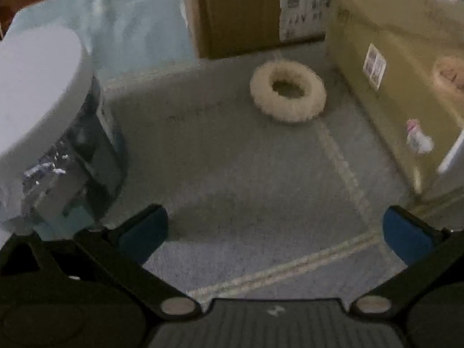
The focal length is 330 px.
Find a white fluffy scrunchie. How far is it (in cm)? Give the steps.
Position in the image: (302, 108)
Edges: (250, 91), (325, 91)
Apparent span = 325 - 250 = 75 px
Actual span ~ 4.4 cm
Depth = focal length * actual span / apparent span = 330 * 4.4 / 75 = 19.4 cm
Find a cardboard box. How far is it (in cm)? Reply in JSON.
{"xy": [458, 104], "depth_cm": 11.9}
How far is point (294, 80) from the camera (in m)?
0.202
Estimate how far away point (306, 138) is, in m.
0.183
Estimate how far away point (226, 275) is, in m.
0.132
